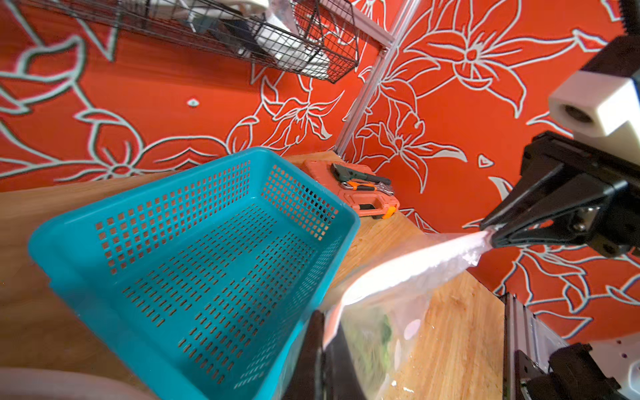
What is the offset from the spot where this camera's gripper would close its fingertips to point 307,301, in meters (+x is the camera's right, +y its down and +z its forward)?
(-0.021, 0.076, 0.185)

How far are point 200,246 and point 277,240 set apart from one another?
13.8 cm

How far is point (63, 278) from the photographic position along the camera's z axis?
189 millimetres

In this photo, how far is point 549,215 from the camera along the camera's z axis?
188mm

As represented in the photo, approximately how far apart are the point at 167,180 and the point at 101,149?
0.574ft

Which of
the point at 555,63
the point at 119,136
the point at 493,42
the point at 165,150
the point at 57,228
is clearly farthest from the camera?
the point at 493,42

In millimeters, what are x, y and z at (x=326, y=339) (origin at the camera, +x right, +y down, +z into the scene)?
(1, 46, 76)

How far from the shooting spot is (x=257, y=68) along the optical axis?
48.8 centimetres

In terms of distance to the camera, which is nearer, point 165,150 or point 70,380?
point 70,380

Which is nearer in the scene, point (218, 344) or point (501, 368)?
point (218, 344)

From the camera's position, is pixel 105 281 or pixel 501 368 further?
pixel 501 368

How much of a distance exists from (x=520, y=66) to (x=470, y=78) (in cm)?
10.7

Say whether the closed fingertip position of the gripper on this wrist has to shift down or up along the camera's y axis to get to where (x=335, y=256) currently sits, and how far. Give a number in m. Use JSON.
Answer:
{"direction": "down", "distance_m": 0.039}

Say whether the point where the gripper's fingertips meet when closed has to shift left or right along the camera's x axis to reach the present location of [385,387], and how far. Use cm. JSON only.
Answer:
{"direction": "right", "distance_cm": 8.8}

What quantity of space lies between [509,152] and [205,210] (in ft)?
2.50

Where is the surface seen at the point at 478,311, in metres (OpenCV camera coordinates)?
(0.379, 0.271, 0.547)

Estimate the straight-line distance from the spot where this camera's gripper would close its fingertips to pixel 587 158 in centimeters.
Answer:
24.8

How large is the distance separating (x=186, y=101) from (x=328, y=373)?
493mm

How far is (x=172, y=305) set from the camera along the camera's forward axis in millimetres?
295

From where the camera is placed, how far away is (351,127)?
0.89 m

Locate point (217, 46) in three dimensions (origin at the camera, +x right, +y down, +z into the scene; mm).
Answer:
(-148, -192, 312)

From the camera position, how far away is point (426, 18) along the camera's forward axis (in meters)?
0.67

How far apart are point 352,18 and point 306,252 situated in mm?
510

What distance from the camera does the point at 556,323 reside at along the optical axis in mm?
624

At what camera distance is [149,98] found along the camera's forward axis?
1.247ft

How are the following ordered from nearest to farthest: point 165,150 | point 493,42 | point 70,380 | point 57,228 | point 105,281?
point 70,380 < point 57,228 < point 105,281 < point 165,150 < point 493,42

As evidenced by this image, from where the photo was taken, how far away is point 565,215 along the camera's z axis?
0.671 feet
